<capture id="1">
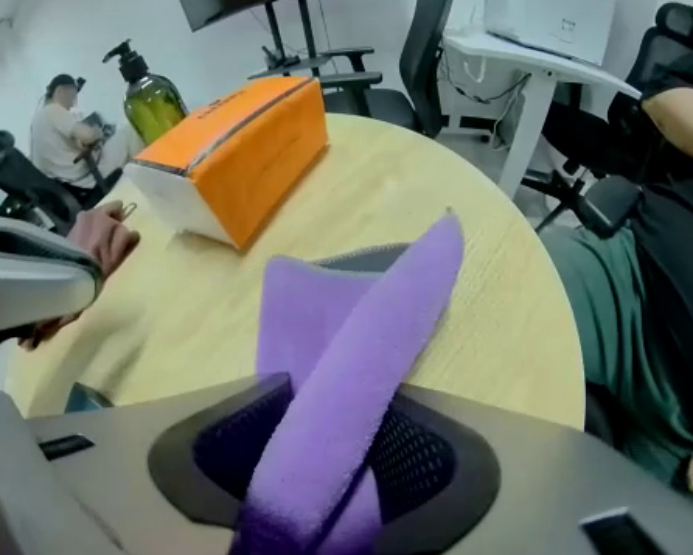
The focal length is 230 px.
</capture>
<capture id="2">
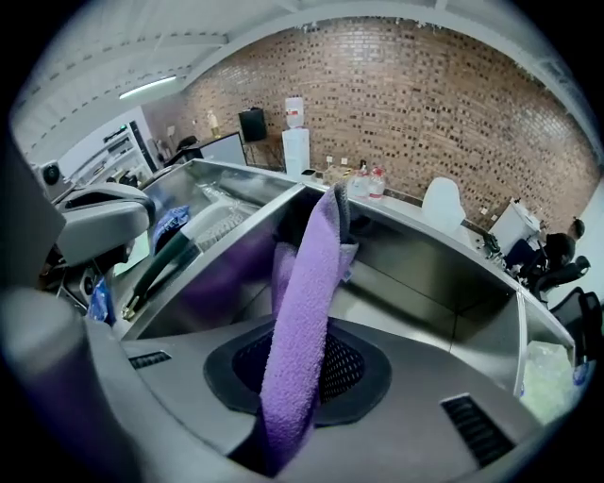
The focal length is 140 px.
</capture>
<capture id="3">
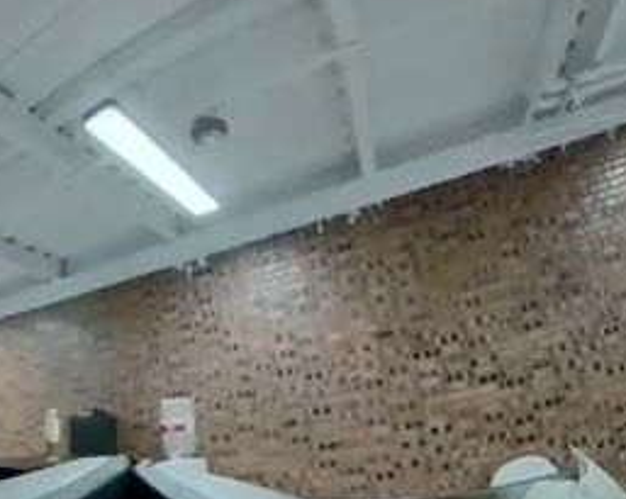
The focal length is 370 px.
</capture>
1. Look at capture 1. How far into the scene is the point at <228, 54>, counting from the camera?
Approximately 1.50 metres
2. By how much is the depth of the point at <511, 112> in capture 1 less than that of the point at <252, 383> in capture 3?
1.72 metres
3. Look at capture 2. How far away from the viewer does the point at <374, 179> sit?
Approximately 1.78 metres
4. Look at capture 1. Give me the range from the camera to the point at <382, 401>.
Approximately 0.08 metres
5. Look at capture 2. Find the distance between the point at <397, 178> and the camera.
Approximately 2.10 metres
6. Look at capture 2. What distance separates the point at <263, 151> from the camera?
Approximately 3.11 metres
